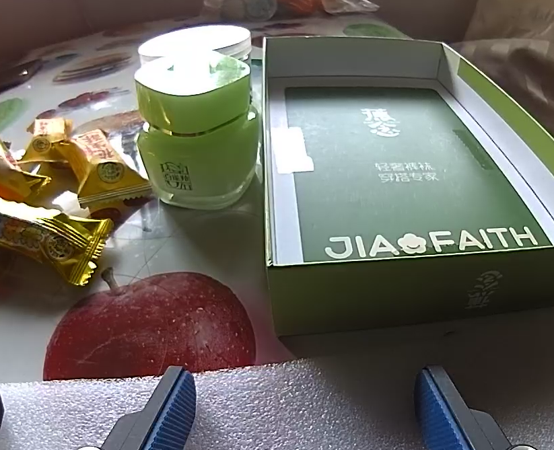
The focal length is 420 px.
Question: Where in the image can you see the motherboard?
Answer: No motherboard visible

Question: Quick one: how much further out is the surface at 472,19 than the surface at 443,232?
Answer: ~45.8 centimetres

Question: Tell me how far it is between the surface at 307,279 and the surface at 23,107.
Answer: ~37.5 centimetres

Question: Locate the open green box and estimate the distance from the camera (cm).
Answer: 410,185, 20.5 centimetres

